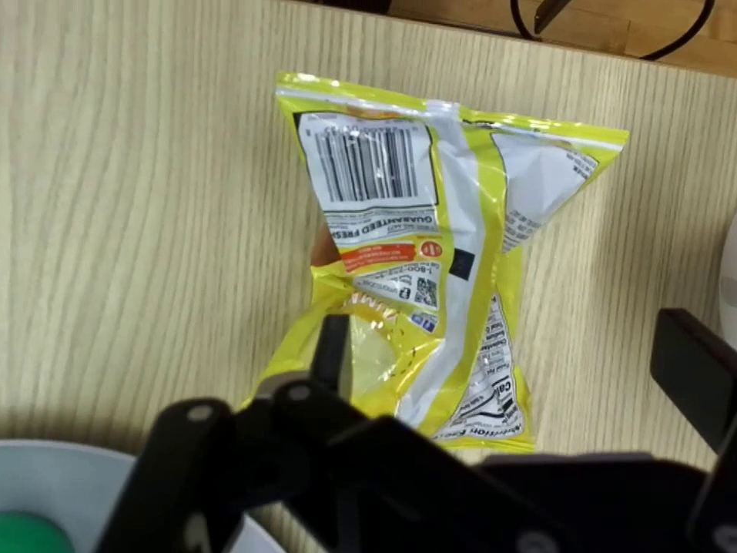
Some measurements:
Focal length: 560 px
[request] Please tell me the depth of point (567, 259) as seen from the camera. Roughly is fine.
[reply] about 10 inches
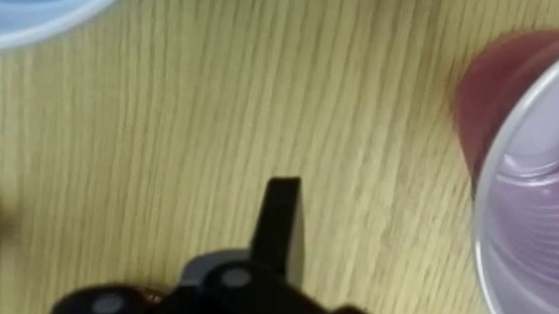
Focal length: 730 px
[request] Please tell me the depth of point (236, 162) as seen from the camera. Roughly is fine.
[reply] about 11 inches
